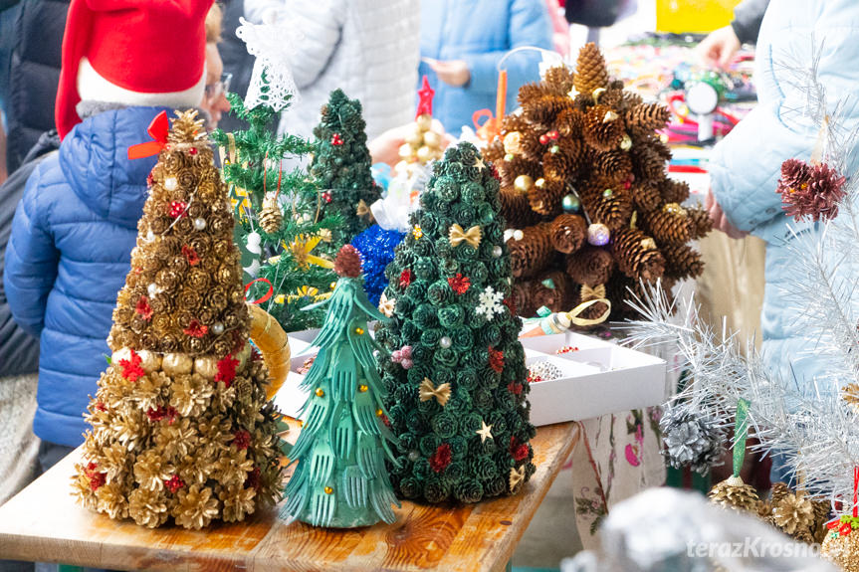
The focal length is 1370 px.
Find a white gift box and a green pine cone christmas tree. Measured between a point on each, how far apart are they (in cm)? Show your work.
White gift box: at (555, 397), depth ~ 138.5 cm
Green pine cone christmas tree: at (457, 343), depth ~ 121.4 cm
Offset across the image ~ 12.0 cm
Depth offset = 138.5 - 121.4 = 17.1 cm
Total distance = sqrt(offset across the image**2 + depth offset**2) = sqrt(12.0**2 + 17.1**2) = 20.9 cm
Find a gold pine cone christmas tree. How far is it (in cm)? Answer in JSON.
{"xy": [181, 365], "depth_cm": 117.4}
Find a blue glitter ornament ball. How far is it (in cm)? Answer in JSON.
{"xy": [376, 257], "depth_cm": 150.6}
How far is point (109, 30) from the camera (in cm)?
163.8
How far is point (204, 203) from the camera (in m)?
1.174
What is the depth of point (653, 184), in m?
1.630
